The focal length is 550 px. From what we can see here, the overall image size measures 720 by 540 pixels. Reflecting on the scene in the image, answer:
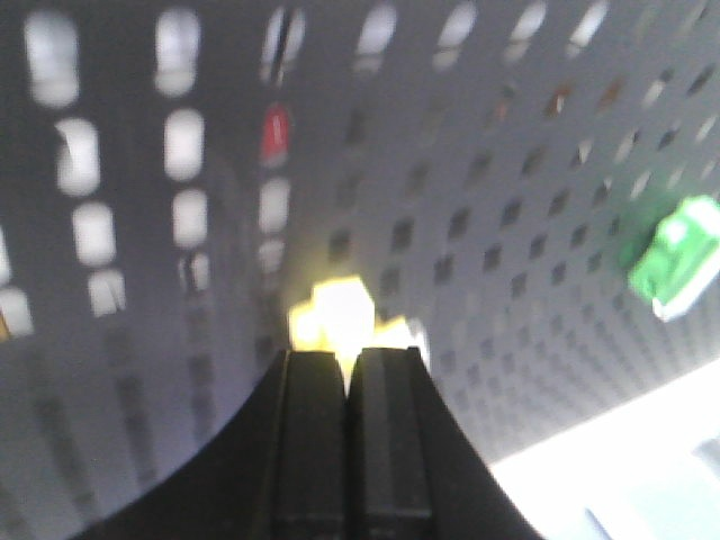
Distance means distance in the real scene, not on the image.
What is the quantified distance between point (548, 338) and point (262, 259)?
5.25 inches

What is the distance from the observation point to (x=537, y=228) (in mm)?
159

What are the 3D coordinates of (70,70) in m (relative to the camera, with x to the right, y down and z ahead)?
(-0.040, -0.026, 0.081)

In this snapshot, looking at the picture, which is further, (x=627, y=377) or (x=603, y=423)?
(x=603, y=423)

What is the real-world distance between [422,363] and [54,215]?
7.0 centimetres

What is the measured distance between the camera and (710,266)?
176 mm

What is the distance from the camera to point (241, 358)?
140 mm

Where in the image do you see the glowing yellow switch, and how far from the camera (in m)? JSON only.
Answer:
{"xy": [339, 316], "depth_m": 0.132}

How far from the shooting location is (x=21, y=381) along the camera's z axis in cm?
11.4

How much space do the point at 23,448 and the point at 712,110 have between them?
0.648ft

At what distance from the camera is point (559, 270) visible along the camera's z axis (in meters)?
0.181

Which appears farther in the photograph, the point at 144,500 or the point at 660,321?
the point at 660,321

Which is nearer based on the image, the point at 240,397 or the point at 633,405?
the point at 240,397

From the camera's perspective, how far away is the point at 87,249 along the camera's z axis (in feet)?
0.332

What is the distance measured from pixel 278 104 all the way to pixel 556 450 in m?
0.279

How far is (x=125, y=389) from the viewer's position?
0.128m

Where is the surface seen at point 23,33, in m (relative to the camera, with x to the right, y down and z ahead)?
(-0.044, -0.029, 0.076)

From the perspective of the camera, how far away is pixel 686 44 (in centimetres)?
13.6
